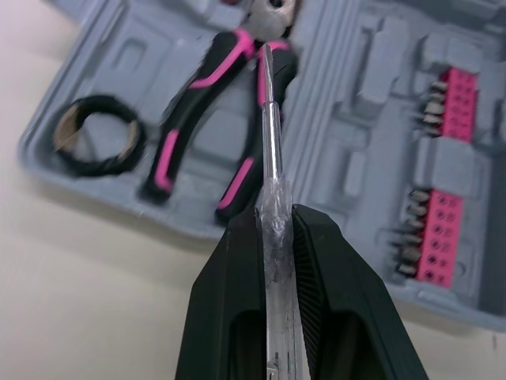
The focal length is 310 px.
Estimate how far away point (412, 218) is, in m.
0.151
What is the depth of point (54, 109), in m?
0.144
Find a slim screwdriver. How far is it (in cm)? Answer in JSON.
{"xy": [268, 142], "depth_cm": 11.8}
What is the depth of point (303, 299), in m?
0.074
